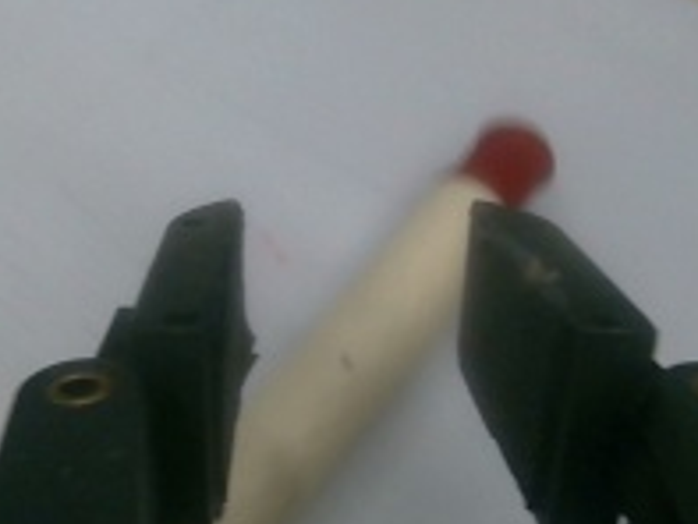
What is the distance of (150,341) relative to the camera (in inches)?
2.96

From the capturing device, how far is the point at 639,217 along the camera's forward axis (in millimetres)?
225

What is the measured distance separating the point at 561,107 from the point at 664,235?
0.051m

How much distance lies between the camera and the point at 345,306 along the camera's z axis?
0.609ft

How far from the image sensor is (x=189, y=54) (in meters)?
0.224

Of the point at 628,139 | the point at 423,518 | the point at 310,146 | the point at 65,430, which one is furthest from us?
the point at 628,139

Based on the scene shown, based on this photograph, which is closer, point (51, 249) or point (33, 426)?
point (33, 426)

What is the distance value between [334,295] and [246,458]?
0.155 feet

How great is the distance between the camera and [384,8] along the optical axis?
0.255m

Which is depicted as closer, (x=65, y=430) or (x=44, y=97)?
(x=65, y=430)

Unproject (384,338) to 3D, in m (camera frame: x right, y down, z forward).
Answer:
(0.008, 0.018, 0.181)

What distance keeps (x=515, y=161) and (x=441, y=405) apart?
0.077 meters

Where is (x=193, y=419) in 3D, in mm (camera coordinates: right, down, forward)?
(-16, 16, 77)

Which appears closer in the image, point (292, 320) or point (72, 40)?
point (292, 320)

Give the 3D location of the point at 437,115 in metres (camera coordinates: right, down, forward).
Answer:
(0.026, -0.044, 0.231)

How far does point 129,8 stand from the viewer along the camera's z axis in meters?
0.230

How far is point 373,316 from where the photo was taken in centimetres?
18.5

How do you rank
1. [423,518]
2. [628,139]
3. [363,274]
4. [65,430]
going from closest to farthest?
[65,430], [423,518], [363,274], [628,139]

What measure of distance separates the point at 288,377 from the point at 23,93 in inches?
4.25

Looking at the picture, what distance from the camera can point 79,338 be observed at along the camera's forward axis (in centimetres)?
16.8

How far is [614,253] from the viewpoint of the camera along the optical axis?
8.49 inches

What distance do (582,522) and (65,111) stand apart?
0.563 ft

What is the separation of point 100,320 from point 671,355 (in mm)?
141
